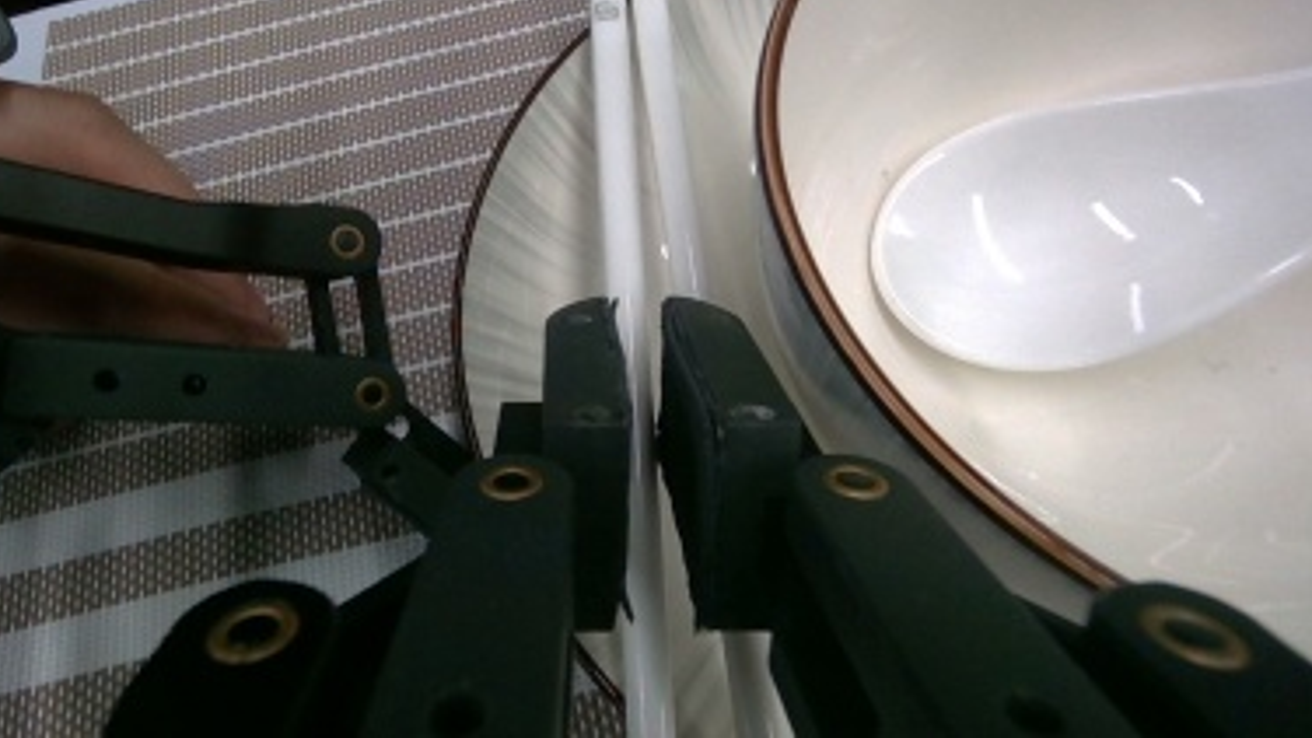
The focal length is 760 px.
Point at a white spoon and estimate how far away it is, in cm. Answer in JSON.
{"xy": [1100, 218], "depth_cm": 11.6}
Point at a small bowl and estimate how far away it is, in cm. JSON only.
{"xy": [977, 12], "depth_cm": 12.1}
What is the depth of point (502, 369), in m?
0.132
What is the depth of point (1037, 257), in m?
0.119
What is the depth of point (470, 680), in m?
0.047
